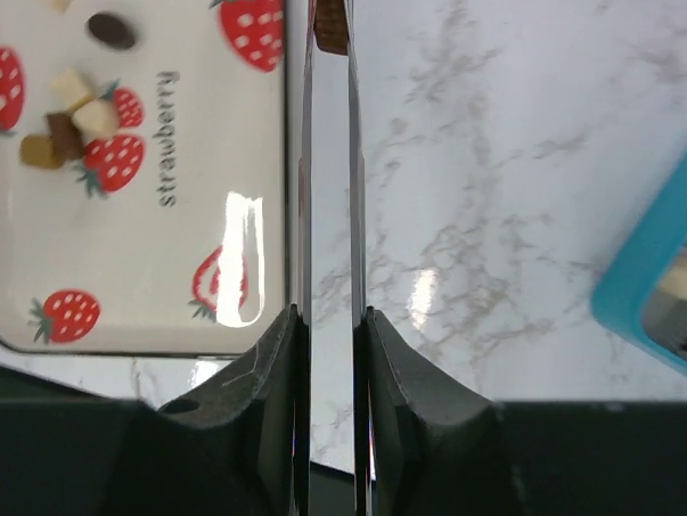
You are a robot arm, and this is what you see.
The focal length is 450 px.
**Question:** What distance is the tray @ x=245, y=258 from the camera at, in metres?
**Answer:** 0.357 metres

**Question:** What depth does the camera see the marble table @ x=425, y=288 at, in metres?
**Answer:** 0.353 metres

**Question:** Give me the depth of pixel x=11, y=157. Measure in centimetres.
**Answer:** 36.6 centimetres

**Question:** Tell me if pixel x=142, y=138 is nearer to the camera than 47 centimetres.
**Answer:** Yes

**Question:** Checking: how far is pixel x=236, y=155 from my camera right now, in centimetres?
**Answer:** 35.3 centimetres

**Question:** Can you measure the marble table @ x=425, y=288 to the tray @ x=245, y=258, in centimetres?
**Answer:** 14.5 centimetres

